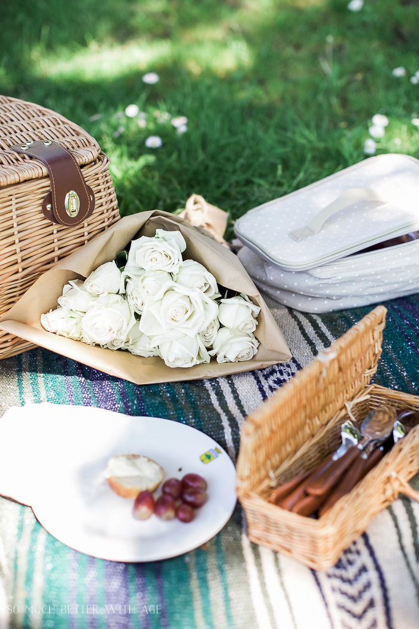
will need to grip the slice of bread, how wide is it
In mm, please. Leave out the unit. 58
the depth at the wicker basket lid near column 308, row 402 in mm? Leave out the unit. 743
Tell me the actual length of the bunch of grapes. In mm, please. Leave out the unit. 72
